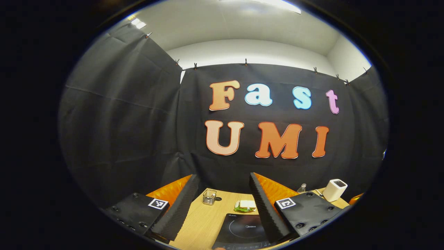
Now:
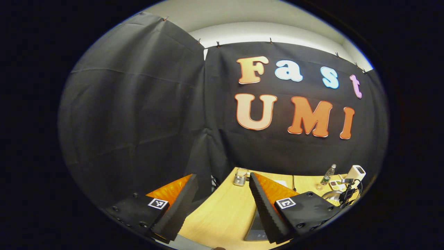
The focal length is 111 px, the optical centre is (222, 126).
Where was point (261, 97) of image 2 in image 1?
[229, 124]
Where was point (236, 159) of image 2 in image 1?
[208, 181]
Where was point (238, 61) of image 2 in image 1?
[211, 86]
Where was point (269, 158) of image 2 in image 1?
[238, 180]
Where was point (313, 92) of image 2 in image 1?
[281, 115]
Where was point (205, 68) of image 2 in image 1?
[180, 93]
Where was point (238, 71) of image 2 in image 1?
[210, 96]
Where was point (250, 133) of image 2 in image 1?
[220, 157]
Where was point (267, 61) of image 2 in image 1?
[238, 85]
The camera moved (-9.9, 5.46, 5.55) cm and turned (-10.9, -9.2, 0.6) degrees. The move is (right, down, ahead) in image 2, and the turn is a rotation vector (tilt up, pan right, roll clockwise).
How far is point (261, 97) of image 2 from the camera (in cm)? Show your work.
In image 1: (229, 124)
Lens distortion: too large to triangulate
Depth ~ 75.7 cm
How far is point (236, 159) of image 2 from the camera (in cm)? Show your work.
In image 1: (208, 181)
Lens distortion: too large to triangulate
Depth ~ 92.2 cm
